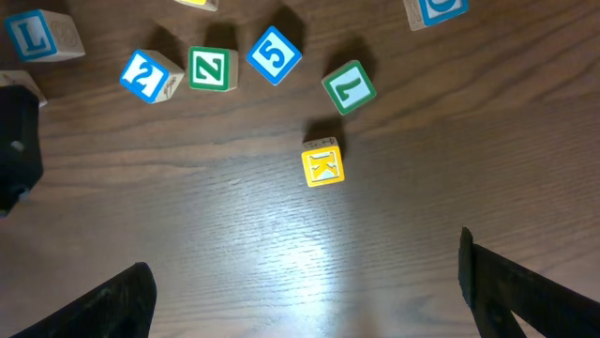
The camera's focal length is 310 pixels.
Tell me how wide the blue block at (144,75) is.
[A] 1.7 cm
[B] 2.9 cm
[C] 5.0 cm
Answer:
B
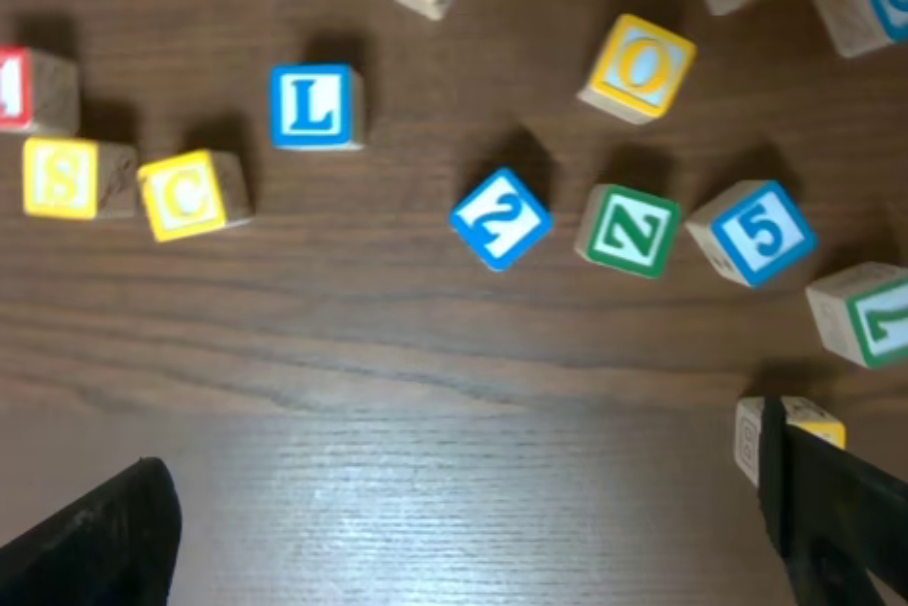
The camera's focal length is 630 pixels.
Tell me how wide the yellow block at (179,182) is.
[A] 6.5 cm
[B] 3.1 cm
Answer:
B
